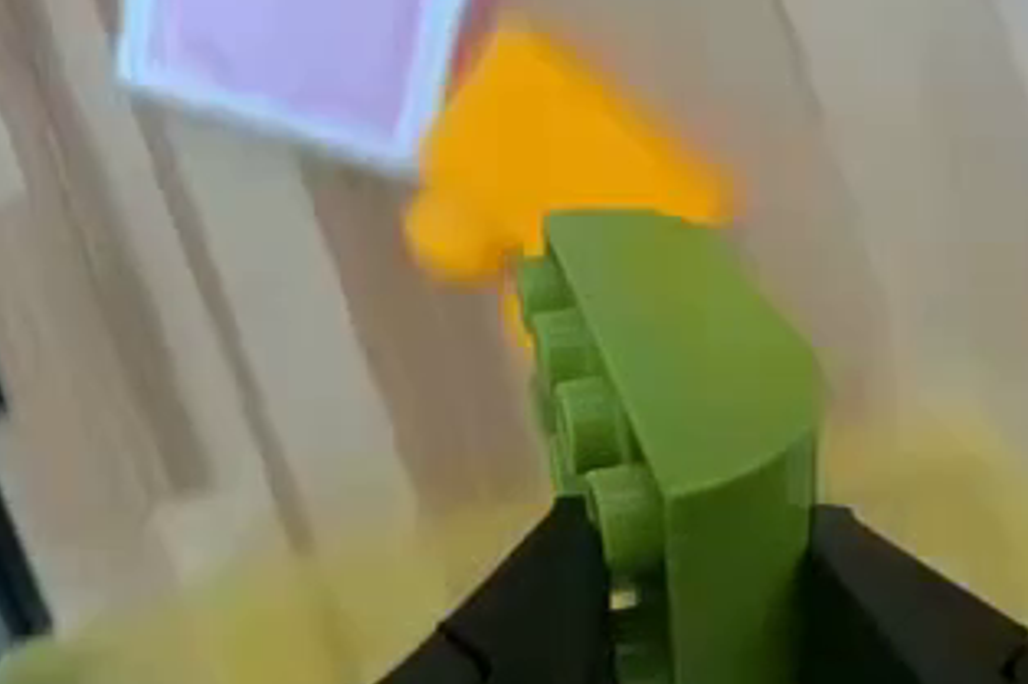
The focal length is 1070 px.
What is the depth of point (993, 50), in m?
0.233
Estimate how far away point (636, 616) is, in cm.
9.5
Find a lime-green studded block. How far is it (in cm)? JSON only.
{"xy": [679, 374], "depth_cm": 9.8}
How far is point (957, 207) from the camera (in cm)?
24.1
